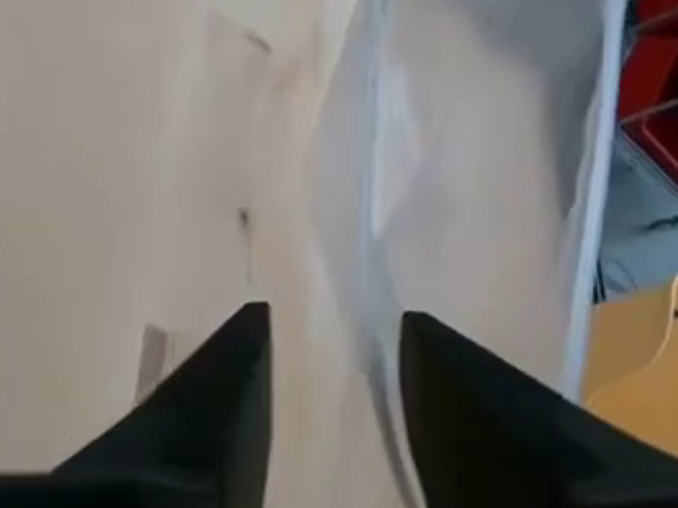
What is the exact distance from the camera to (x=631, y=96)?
2.95 m

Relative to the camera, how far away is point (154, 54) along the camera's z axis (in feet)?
0.88

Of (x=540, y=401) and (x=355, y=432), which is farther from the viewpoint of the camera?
(x=355, y=432)

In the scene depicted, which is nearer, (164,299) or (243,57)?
(164,299)

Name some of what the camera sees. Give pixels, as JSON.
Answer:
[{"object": "film", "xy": [380, 258]}]

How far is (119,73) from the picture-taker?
0.828 ft

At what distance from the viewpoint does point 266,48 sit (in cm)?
32.5

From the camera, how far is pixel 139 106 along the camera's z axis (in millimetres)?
257

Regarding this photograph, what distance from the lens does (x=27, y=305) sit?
20.4cm

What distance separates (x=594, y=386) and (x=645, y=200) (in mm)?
3559

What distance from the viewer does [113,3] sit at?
258 millimetres

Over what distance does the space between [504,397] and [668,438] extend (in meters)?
0.40

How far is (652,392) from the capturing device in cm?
43.0

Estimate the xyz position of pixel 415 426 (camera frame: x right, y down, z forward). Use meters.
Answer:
(0.010, 0.024, 0.095)

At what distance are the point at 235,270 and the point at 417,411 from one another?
0.620 feet

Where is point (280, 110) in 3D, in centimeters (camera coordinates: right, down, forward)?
(-2.9, -7.0, 32.2)

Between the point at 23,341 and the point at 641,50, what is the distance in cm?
328.0

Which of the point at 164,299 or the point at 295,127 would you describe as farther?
the point at 295,127
